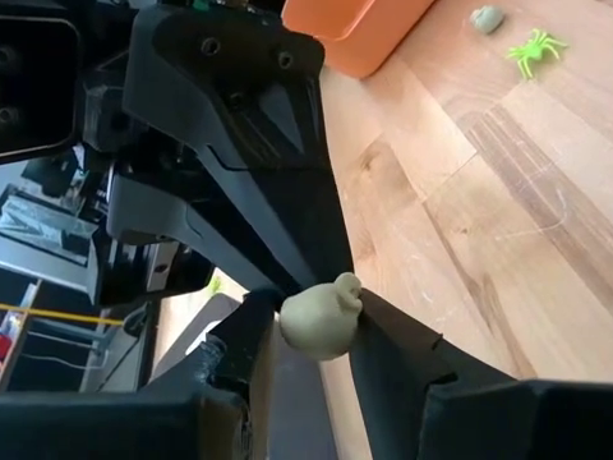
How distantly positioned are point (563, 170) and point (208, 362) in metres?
0.215

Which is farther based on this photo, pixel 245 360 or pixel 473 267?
pixel 473 267

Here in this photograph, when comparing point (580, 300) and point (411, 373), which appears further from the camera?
point (580, 300)

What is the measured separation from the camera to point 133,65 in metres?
0.103

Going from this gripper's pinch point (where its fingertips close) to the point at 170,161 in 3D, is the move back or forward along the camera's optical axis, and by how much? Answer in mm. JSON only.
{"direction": "forward", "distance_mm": 26}

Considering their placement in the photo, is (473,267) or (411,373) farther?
(473,267)

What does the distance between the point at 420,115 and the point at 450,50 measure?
0.182ft

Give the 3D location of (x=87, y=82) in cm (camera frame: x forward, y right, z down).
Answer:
(12.2, -6.7, -4.5)

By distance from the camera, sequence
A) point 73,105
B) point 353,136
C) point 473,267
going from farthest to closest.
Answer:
point 353,136
point 473,267
point 73,105

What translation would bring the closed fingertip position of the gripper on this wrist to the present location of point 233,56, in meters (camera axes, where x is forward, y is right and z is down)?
(0.003, -0.022, -0.068)

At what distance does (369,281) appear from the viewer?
11.84 inches

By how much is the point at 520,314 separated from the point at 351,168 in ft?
0.680

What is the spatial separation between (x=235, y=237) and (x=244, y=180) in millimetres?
19

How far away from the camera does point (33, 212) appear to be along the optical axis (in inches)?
160.65

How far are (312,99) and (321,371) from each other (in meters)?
0.227

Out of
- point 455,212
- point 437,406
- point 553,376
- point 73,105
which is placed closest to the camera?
point 437,406

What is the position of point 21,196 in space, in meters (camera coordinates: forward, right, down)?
(4.021, -2.938, -0.350)

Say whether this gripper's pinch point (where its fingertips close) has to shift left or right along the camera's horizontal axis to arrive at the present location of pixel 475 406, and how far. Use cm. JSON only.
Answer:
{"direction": "right", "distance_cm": 1.9}

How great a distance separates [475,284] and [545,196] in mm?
57

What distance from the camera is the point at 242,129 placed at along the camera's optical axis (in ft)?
0.354

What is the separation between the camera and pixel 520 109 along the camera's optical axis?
252 millimetres

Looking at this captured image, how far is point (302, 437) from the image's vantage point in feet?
0.802

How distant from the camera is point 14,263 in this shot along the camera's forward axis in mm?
3968

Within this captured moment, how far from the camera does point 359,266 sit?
0.316m

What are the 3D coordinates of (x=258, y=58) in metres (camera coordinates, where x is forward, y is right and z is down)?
(0.118, -0.014, -0.049)

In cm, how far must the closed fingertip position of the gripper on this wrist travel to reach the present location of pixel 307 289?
1.4

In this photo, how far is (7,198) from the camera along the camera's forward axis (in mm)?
4063
